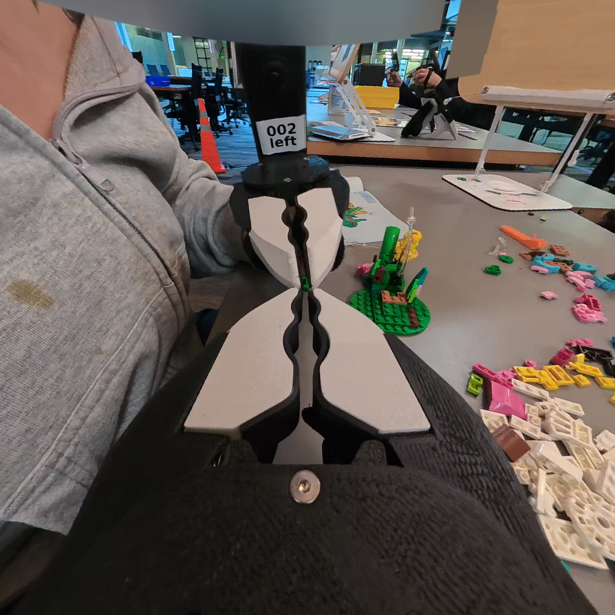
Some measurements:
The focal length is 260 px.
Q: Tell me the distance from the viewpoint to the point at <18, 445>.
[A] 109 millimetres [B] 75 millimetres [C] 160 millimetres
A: [A] 109 millimetres
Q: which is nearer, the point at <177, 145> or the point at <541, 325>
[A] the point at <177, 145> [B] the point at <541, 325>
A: [B] the point at <541, 325>
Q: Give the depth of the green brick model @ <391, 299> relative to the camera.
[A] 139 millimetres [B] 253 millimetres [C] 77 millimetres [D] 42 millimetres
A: [B] 253 millimetres
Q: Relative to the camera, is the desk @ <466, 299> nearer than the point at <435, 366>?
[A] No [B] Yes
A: [A] No
